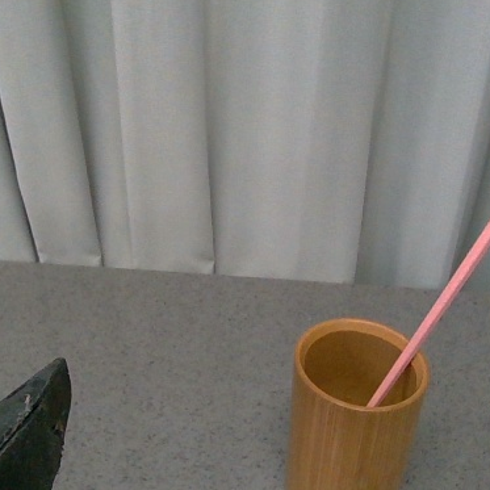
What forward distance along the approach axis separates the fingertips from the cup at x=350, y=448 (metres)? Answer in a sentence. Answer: Ignoring sideways offset, the cup at x=350, y=448 is ahead of the fingertips along the gripper's axis by 0.135 m.
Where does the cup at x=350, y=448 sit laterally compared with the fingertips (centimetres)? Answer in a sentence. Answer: The lateral shift required before the jaws line up with the cup at x=350, y=448 is 6.2 cm to the right.
